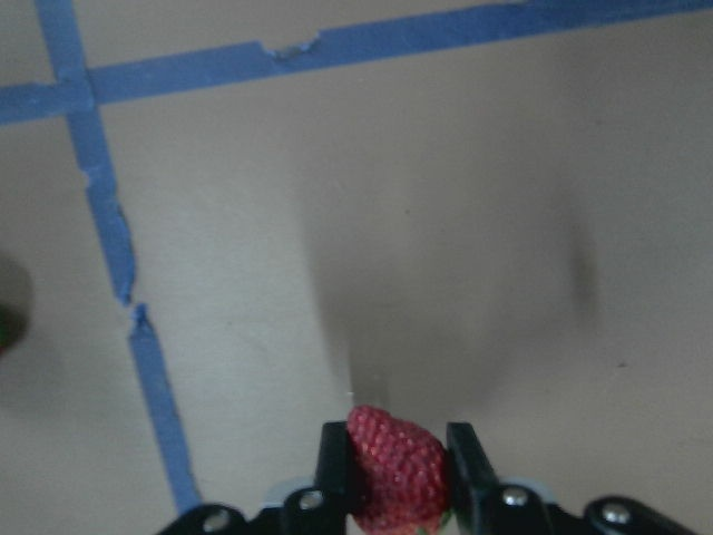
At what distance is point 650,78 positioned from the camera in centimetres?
14.5

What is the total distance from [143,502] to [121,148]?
0.117 meters

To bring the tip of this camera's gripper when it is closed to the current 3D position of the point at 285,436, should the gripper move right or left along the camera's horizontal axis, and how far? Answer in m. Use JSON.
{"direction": "left", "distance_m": 0.036}

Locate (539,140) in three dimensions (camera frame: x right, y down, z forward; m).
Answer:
(0.052, -0.037, 0.149)

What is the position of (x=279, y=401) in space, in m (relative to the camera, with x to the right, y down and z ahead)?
(-0.026, 0.043, 0.168)

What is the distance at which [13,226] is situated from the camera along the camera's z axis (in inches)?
6.03

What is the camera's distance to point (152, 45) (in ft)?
0.466

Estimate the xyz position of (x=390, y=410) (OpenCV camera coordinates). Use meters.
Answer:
(0.011, 0.046, 0.169)

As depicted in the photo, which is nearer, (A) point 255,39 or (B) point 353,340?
(A) point 255,39

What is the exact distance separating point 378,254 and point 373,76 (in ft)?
0.167

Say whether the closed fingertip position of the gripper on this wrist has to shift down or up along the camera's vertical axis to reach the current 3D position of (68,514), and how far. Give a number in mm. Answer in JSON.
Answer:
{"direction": "down", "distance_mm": 26}

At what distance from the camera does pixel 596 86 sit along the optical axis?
0.146 metres

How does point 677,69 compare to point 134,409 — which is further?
point 134,409

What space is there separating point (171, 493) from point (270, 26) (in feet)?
0.497

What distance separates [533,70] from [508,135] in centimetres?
1.8

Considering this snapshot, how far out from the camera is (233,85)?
14.5 centimetres

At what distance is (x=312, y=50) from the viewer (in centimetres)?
14.3

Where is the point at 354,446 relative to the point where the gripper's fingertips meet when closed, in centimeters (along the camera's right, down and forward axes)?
(-1.3, -1.0, -2.1)

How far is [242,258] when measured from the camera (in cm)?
15.6

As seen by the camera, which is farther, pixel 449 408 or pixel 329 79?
pixel 449 408

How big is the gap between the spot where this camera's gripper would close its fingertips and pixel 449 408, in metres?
0.023

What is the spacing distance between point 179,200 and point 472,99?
3.52 inches

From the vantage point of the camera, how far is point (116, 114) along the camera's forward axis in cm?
14.6

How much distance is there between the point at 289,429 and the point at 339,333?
37 mm

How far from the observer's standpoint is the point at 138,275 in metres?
0.157
